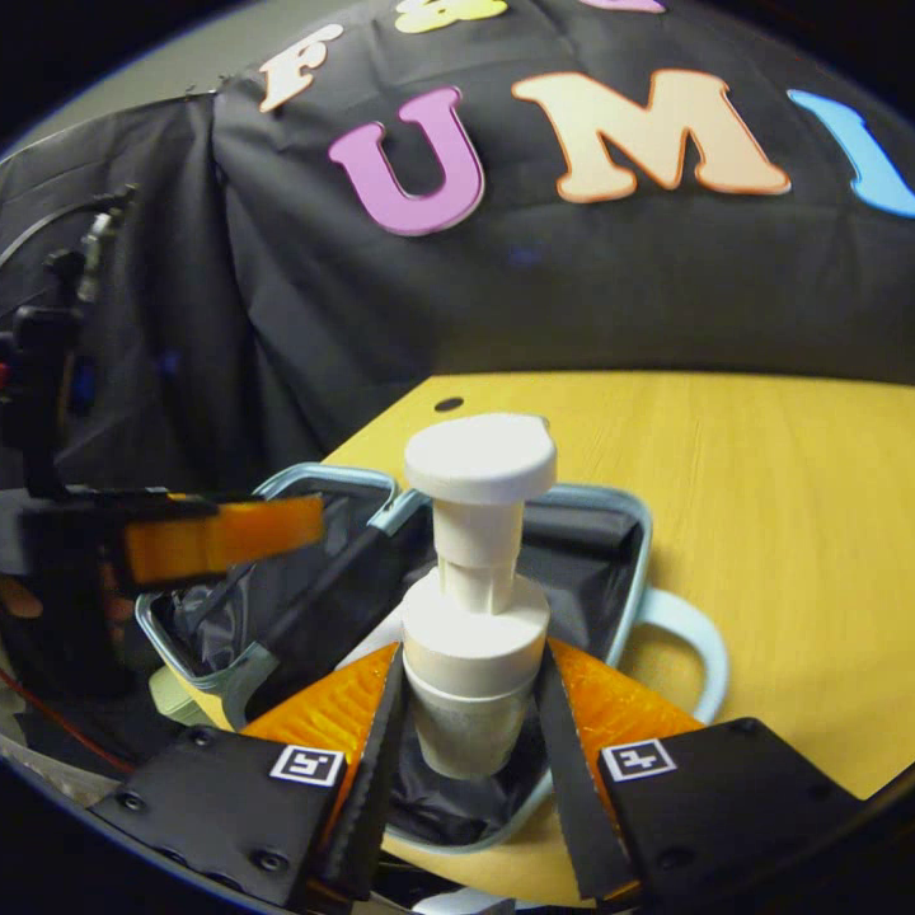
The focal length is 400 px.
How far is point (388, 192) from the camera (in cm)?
56.6
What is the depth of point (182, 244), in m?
0.618
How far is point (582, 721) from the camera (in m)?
0.084
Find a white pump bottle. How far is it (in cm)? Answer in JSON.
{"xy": [478, 461], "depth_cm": 8.4}
